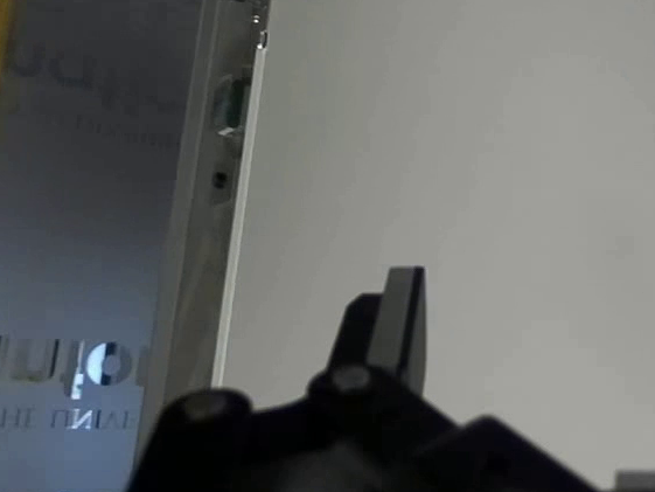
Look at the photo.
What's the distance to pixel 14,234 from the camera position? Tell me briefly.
Roughly 6.0 feet.

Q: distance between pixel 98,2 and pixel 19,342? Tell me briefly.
Looks like 2.6 feet.

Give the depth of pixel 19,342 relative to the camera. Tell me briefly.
5.9 feet from the camera.

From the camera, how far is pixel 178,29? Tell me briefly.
Depth: 6.8 feet.

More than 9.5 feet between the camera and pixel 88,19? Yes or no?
No.

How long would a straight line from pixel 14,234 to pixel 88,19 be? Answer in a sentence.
My estimate is 1.7 feet.

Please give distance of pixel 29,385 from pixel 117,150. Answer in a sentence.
I get 1.8 feet.

